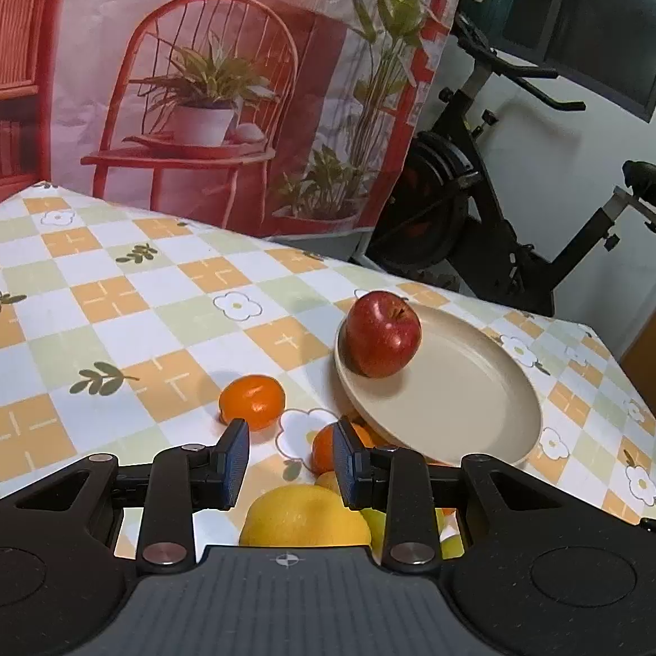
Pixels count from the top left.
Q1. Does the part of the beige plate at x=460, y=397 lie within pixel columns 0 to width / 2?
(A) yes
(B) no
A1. B

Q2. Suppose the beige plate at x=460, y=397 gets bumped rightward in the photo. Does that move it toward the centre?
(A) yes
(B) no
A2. B

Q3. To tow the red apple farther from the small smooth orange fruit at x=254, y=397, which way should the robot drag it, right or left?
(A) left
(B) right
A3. B

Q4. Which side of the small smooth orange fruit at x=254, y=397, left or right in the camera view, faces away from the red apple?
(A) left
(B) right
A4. A

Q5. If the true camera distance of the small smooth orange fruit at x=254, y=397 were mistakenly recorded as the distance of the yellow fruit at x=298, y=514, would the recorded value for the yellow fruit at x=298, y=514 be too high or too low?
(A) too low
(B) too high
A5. B

